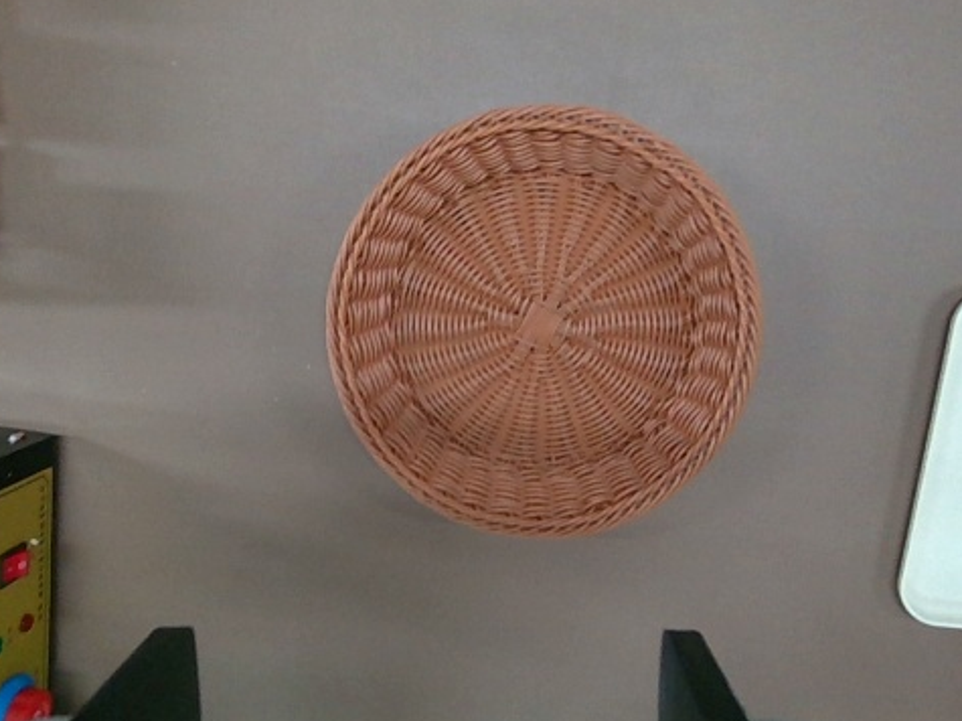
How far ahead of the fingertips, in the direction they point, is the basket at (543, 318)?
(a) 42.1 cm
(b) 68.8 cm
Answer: (a)
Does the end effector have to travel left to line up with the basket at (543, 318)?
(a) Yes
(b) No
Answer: (b)
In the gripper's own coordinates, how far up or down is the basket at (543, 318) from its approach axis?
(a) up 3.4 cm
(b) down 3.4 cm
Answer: (a)
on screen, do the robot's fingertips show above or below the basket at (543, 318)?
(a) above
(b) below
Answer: (b)
